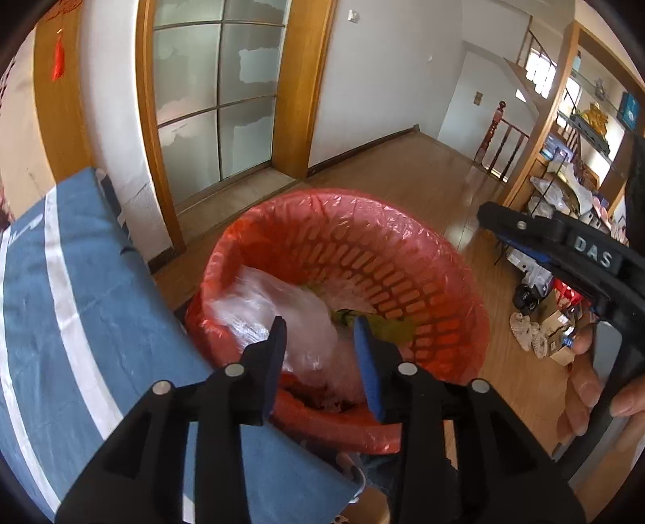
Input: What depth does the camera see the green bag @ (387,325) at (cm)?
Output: Roughly 34 centimetres from the viewpoint.
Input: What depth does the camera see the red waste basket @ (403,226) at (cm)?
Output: Roughly 31 centimetres from the viewpoint.
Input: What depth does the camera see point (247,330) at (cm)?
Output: Roughly 17 centimetres from the viewpoint.
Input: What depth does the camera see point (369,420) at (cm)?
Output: Roughly 15 centimetres from the viewpoint.
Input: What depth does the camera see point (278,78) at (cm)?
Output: Roughly 124 centimetres from the viewpoint.
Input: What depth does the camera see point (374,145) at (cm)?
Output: Roughly 237 centimetres from the viewpoint.
